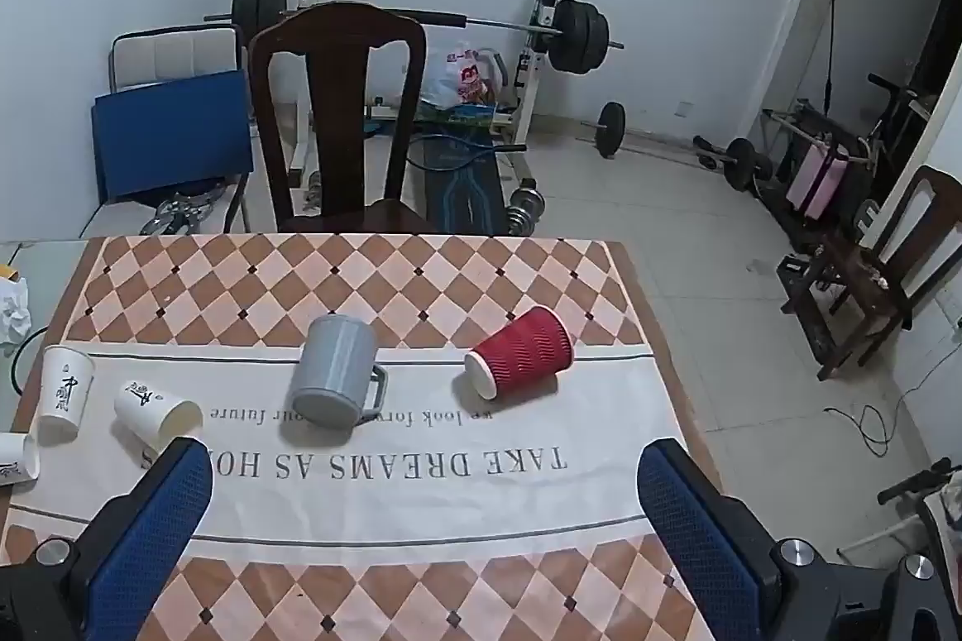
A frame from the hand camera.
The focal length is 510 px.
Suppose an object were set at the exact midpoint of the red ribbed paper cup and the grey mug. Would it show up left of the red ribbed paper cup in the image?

yes

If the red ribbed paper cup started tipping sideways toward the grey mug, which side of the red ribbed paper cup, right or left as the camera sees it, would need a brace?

left

